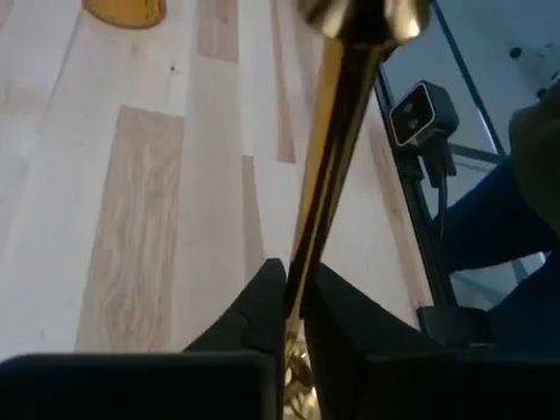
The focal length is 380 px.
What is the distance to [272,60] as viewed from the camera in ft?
1.281

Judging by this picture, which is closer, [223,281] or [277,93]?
[223,281]

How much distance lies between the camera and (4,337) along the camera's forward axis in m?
0.179

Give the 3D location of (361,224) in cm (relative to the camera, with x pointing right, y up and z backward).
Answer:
(6.8, -1.2, -32.1)

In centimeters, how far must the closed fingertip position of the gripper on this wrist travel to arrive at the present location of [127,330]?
13.8

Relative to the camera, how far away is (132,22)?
329mm

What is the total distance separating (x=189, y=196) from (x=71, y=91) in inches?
4.86

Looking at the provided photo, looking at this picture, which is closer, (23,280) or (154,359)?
(154,359)

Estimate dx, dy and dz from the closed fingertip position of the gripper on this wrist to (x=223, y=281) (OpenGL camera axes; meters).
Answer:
(-0.041, -0.027, -0.134)

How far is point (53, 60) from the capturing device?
28.7cm

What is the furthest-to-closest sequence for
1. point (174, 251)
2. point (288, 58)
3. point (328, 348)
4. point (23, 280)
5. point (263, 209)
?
point (288, 58)
point (263, 209)
point (174, 251)
point (23, 280)
point (328, 348)

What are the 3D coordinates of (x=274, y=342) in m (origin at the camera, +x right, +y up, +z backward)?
(-0.001, -0.022, -0.061)

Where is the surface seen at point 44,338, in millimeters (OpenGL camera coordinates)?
(-122, -67, -186)

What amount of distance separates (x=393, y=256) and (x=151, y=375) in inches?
11.87

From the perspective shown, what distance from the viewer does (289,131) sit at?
349mm

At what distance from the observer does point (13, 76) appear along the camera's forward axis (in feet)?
0.867

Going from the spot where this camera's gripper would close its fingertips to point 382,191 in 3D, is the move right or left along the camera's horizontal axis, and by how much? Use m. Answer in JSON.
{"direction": "right", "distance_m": 0.089}

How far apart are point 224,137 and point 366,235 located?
144 millimetres

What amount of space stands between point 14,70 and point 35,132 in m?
0.061

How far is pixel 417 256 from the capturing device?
32.7 centimetres

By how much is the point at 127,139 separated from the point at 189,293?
5.00 inches

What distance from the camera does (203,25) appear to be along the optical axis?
37.5 centimetres

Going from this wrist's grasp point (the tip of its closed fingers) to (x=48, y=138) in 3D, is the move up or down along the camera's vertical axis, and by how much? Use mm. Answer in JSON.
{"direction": "up", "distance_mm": 69}

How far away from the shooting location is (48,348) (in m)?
0.185

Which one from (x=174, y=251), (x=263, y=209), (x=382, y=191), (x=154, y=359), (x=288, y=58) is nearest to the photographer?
(x=154, y=359)

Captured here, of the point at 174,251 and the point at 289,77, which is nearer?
the point at 174,251

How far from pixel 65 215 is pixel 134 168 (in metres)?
0.058
